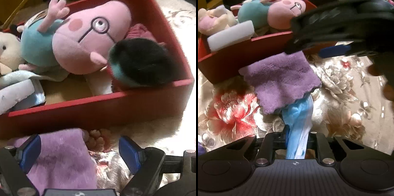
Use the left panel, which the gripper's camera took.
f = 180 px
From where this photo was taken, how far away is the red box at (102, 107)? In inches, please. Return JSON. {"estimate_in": 6.8}
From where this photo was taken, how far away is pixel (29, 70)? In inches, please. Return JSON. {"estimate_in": 9.6}
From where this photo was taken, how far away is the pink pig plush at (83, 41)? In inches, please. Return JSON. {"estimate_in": 7.3}
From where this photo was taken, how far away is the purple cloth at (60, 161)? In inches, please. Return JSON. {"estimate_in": 7.2}
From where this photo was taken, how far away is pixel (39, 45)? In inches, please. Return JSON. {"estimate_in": 8.4}
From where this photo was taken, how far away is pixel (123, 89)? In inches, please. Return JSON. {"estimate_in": 6.4}
